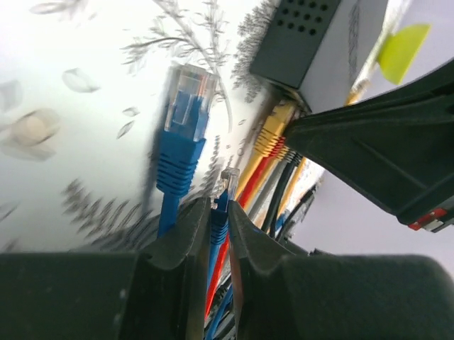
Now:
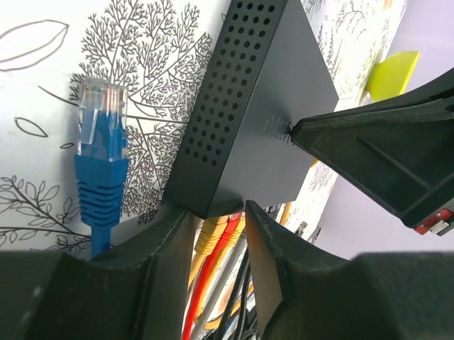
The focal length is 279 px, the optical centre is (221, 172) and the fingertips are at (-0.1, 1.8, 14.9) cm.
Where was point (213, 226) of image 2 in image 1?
[278, 123]
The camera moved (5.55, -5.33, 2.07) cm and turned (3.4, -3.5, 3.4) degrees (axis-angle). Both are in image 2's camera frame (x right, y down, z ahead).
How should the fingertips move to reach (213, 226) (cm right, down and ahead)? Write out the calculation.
In image 1: (278, 123)
Lens distortion: small
Corrected for the turn = (278, 123) rotated by (-3.4, 3.5, -3.4) degrees = (293, 136)
Shift in y = 136 - 226 = -90 px
Pixels from centre = 136 - 172 = -36 px
Depth = (focal length * move down - pixels from centre * move ahead) / shift = (279 * (-5.33) - (-36) * 2.07) / (-90) = (-1487.07 - (-74.52)) / (-90) = -1412.55 / (-90) = 15.7 cm
Right of the camera = (x - centre x) * depth / focal length = (213 - 221) * 15.7 / 279 = -0.5 cm
Down from the camera = (y - centre y) * depth / focal length = (226 - 172) * 15.7 / 279 = 3.0 cm
Offset = (right, down, depth) - fingertips = (-0.5, 3.0, 15.7) - (-0.1, 1.8, 14.9) = (-0.4, 1.2, 0.8) cm
Between the fingers? maybe
